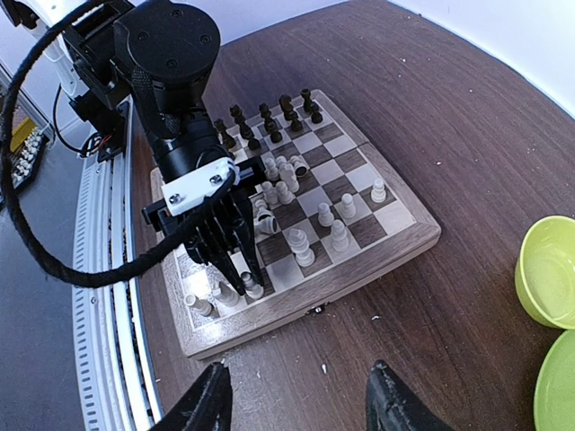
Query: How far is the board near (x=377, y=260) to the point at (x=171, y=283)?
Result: around 22 centimetres
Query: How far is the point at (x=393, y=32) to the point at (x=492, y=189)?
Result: around 42 centimetres
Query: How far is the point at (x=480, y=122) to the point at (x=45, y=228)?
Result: around 78 centimetres
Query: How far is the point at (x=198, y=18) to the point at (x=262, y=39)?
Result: around 56 centimetres
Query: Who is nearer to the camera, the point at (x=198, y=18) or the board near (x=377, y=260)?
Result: the point at (x=198, y=18)
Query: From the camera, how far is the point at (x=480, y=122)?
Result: around 37 centimetres
